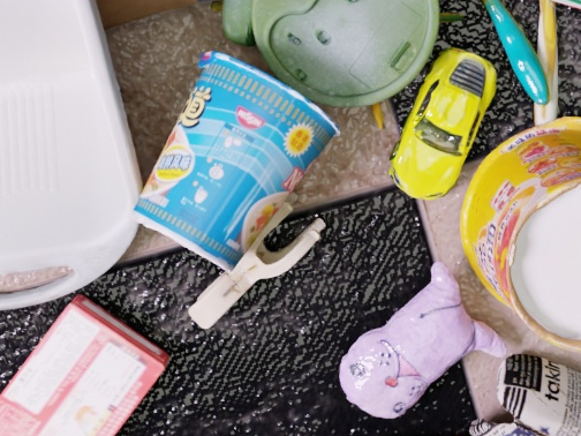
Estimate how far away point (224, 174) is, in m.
0.598
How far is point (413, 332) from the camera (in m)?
0.689
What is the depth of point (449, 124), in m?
0.687
